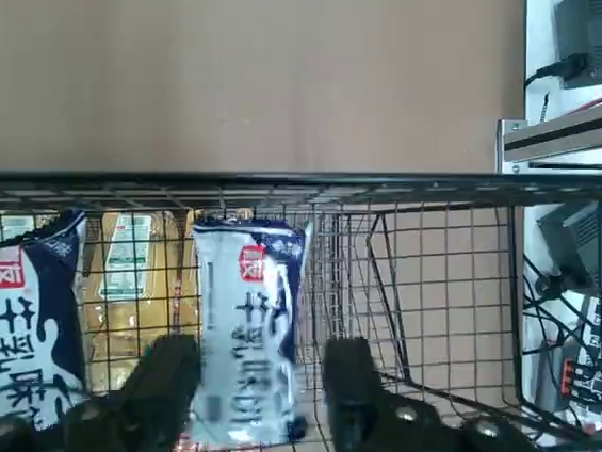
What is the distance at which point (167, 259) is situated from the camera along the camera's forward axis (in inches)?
12.94

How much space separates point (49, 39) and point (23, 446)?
0.541 metres

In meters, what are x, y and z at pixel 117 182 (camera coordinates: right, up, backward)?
(-0.041, 0.010, -0.091)

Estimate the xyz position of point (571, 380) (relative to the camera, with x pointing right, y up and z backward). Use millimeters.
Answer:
(385, -220, -593)

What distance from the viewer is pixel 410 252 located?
567 millimetres

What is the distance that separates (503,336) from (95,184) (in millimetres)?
627

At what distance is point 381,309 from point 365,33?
0.372m

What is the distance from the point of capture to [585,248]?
0.569m

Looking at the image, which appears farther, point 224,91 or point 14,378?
point 224,91

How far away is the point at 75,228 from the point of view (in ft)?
0.520

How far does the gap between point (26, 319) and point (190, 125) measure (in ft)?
1.321

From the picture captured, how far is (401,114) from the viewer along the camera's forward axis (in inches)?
22.12

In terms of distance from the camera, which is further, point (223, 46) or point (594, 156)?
point (594, 156)

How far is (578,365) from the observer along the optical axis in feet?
1.945

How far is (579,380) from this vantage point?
1.942 feet

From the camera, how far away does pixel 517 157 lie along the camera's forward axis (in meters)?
0.561

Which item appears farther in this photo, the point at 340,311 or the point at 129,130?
the point at 340,311
